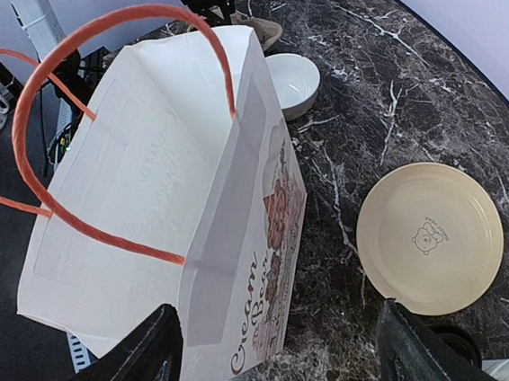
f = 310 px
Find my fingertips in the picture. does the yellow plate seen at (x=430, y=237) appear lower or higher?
Higher

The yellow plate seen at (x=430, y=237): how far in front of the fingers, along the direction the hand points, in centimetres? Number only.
22.2

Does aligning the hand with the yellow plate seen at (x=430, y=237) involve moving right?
Yes

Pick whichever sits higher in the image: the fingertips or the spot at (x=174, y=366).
The fingertips

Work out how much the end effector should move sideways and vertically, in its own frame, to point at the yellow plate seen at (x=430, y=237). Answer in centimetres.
right: 19.3 and down: 15.0

